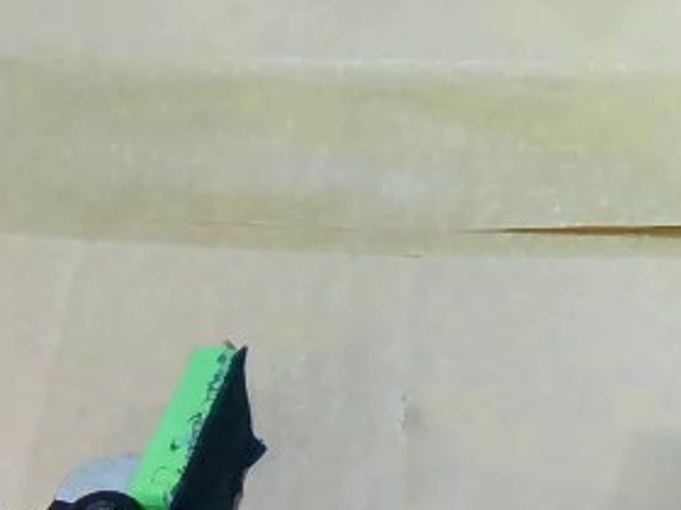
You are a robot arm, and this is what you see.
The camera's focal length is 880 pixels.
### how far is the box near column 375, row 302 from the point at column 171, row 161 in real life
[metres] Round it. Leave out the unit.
0.06

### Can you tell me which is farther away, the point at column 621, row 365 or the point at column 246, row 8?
point at column 246, row 8

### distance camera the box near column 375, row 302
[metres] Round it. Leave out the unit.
0.16

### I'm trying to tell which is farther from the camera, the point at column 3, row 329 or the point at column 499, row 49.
point at column 499, row 49

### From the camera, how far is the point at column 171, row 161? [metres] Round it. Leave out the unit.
0.18

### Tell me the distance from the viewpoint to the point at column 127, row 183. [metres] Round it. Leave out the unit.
0.18

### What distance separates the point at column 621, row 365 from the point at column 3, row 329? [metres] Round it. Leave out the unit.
0.11

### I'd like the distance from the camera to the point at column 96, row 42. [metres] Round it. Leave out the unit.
0.21

